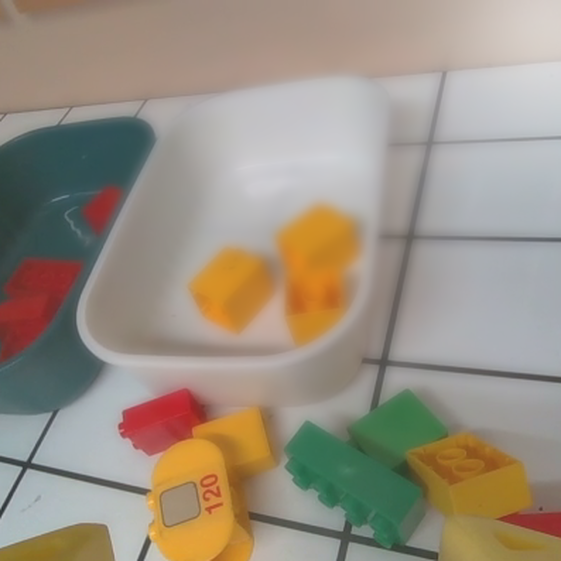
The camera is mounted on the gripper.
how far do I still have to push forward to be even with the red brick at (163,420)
17.7 cm

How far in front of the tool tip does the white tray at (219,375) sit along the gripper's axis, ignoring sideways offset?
17.1 cm

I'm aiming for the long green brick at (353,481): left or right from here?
right

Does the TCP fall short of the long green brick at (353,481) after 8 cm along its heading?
yes

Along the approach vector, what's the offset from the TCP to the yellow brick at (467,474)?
10.9 cm

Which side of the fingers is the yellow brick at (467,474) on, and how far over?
right: 8.0 cm

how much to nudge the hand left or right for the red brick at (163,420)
left: 5.4 cm

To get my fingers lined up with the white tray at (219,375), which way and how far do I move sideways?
left: 2.3 cm

